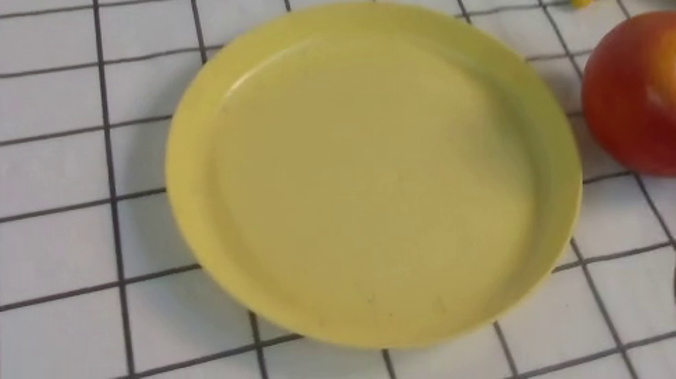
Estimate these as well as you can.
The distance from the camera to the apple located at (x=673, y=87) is 368mm.
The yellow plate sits 393mm from the camera.
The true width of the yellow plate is 185mm.
